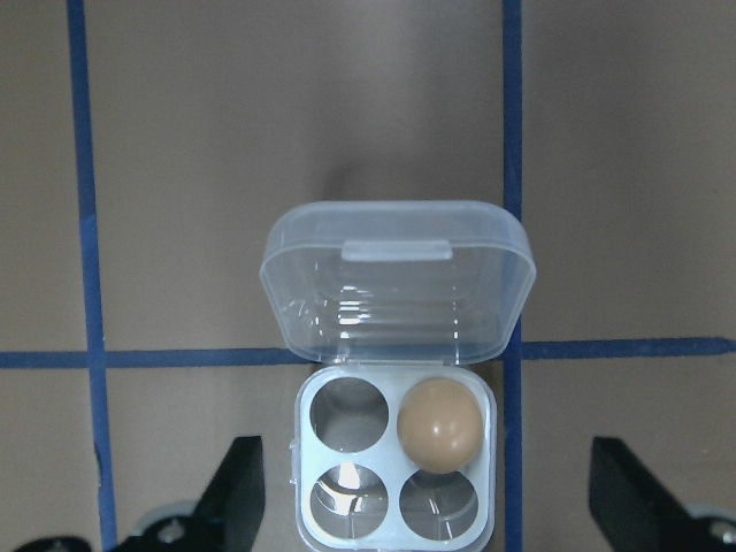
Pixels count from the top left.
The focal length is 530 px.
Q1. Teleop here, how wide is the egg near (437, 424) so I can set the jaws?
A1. 4.0 centimetres, roughly.

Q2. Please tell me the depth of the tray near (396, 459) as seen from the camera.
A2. Somewhere near 27.4 centimetres.

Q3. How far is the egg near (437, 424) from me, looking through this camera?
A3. 24.5 centimetres from the camera.

